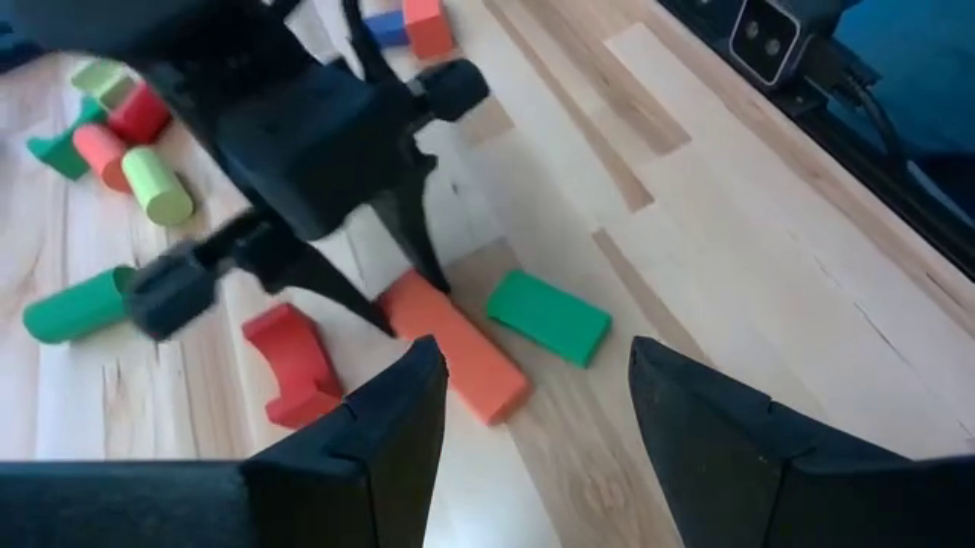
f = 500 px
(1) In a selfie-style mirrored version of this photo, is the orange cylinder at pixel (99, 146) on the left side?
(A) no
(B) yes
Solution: A
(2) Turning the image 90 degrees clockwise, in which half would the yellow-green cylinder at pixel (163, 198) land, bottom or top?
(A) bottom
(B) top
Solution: B
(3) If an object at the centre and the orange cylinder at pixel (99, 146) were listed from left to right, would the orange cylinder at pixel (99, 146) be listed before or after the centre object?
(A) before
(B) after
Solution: A
